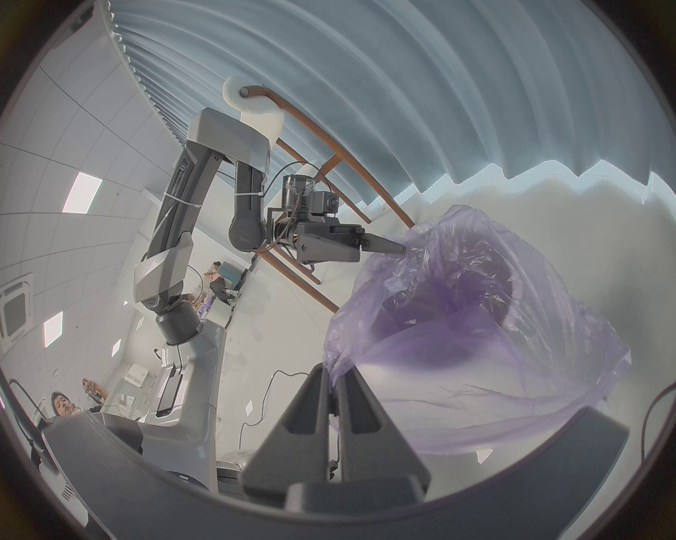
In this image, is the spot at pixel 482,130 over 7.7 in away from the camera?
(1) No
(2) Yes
(2)
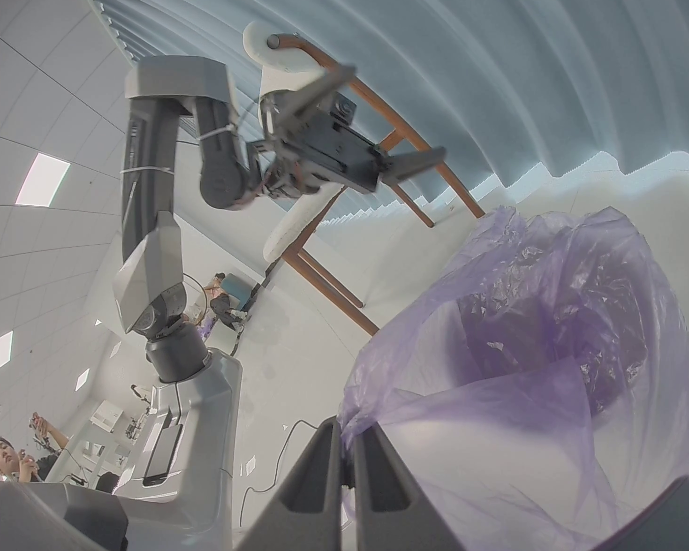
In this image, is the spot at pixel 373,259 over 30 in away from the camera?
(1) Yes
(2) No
(1)
